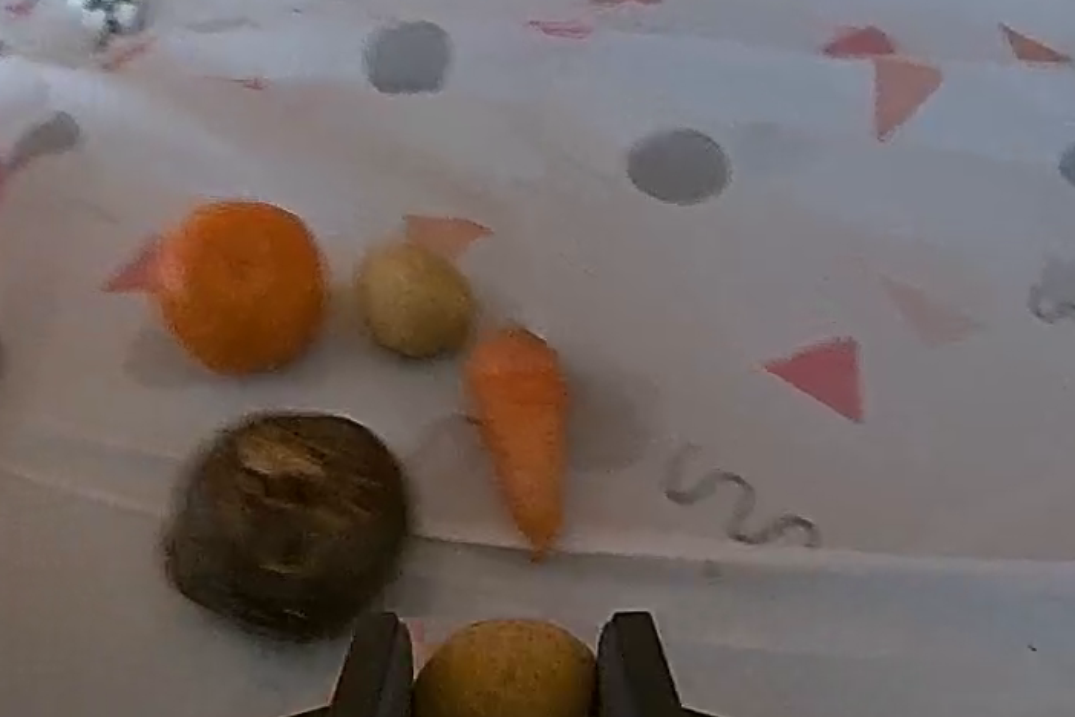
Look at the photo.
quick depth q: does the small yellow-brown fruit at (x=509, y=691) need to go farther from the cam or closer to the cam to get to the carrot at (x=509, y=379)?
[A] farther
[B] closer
[A]
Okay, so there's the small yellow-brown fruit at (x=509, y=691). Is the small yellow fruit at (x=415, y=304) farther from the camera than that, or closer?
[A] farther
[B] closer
[A]
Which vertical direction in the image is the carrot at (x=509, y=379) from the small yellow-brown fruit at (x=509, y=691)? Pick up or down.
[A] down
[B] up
[B]
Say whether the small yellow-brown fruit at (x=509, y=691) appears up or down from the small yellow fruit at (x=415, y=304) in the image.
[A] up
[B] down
[B]
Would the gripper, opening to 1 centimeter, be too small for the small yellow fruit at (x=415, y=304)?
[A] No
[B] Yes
[B]
